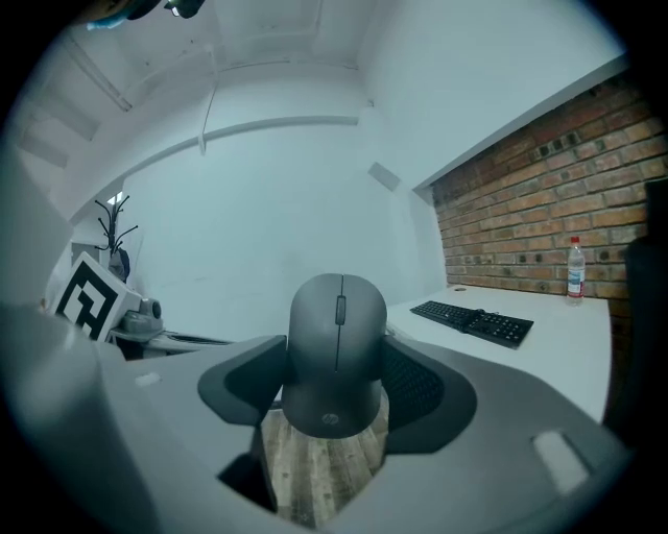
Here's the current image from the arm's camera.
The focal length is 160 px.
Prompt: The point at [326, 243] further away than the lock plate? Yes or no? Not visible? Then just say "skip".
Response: skip

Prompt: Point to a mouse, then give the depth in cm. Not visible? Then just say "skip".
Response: [334, 349], 7.9 cm

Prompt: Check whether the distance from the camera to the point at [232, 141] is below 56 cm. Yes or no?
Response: No.

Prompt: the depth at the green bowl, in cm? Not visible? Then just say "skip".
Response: skip

